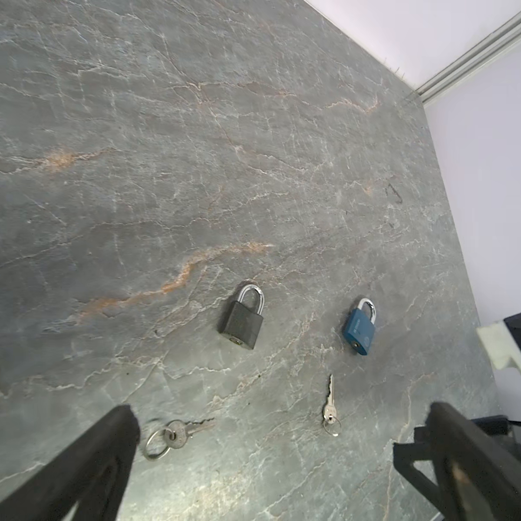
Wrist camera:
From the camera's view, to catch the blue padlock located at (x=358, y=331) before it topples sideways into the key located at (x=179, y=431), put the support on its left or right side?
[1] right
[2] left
2
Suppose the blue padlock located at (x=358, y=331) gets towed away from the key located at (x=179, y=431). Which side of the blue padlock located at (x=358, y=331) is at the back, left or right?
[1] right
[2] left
2
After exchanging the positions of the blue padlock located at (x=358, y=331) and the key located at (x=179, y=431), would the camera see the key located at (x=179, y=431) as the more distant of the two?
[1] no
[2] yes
2
